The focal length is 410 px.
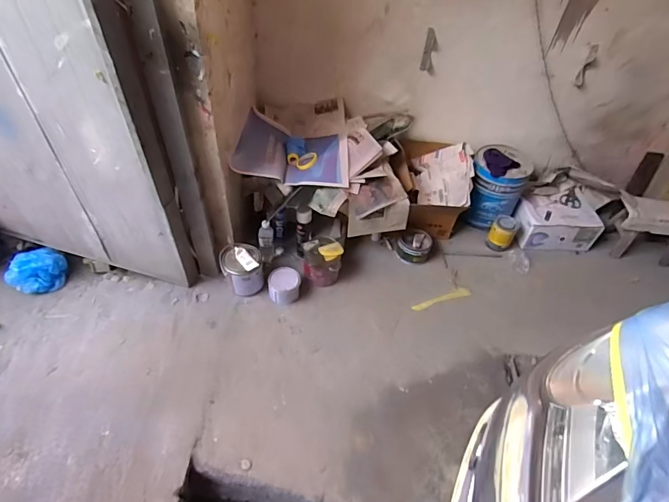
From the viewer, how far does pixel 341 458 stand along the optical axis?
1.304m

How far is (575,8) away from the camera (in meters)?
1.685

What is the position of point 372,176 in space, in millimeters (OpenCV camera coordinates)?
(162, -320, 1765)

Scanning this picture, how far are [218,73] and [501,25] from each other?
47.45 inches

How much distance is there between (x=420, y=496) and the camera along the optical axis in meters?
1.265

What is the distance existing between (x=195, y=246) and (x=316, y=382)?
2.510ft

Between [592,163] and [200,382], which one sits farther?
[592,163]

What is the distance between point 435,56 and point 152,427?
1.883 metres

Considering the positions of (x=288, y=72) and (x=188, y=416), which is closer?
(x=188, y=416)

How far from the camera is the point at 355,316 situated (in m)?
1.724

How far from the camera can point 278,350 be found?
5.326 ft

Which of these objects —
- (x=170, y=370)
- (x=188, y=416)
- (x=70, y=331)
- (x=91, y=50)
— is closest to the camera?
(x=91, y=50)

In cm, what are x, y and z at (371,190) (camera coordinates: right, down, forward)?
(15.4, -25.5, 172.9)

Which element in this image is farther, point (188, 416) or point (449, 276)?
point (449, 276)

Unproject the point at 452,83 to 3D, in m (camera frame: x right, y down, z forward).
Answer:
(0.543, -0.769, 1.905)

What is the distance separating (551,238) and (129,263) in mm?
2076

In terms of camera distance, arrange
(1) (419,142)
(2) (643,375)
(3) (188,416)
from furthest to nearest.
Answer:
(1) (419,142), (3) (188,416), (2) (643,375)

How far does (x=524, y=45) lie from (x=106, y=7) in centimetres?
160.2

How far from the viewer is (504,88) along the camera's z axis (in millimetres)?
1899

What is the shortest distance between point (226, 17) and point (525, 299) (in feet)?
5.823

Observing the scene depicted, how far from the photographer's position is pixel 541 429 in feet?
2.385

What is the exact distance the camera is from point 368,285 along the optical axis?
186.0 centimetres

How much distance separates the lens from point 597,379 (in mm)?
790
